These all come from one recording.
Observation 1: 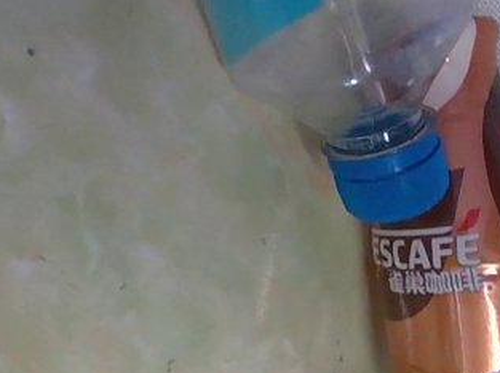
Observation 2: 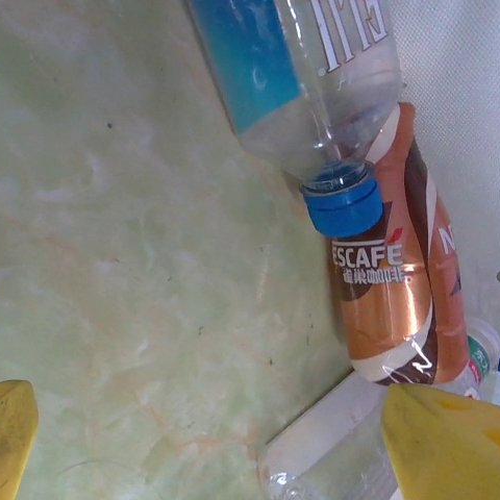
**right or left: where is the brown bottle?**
Right

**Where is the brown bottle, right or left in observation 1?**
Right

